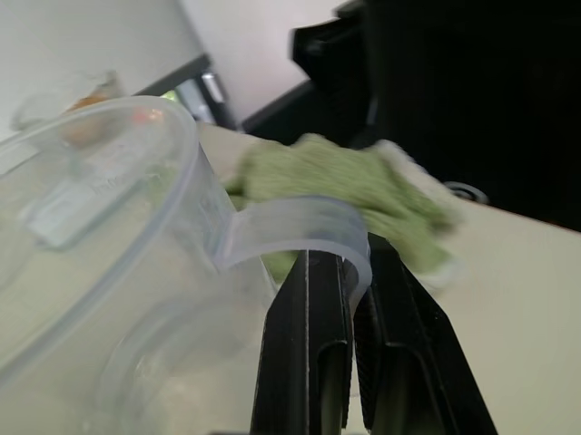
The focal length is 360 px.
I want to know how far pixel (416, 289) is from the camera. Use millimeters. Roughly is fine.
70
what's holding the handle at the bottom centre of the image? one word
Gripper
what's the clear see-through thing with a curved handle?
It's a clear plastic cup or jug with a handle.
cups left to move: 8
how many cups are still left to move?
There are 8 cups left to move.
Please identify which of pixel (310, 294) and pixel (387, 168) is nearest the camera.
pixel (310, 294)
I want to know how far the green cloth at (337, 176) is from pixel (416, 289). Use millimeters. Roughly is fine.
142
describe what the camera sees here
A black gripper is at the handle of a clear plastic container above a pale table, with a crumpled green cloth and some blurry items behind it.
